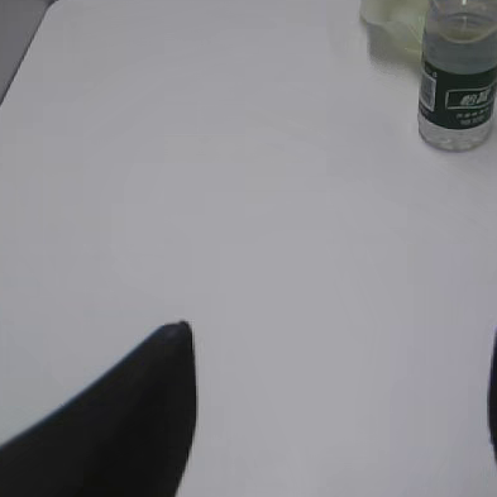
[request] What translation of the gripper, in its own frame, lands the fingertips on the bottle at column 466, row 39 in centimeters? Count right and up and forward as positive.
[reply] +9.0, +2.3, +33.2
